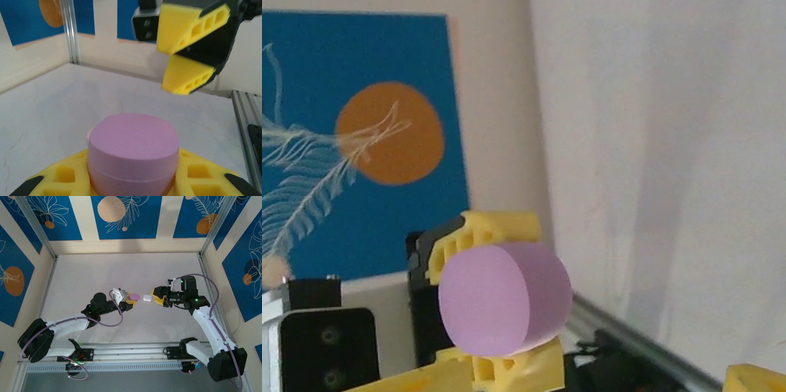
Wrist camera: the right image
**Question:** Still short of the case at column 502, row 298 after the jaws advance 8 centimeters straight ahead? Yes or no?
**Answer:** no

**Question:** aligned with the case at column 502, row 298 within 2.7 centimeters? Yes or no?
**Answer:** no

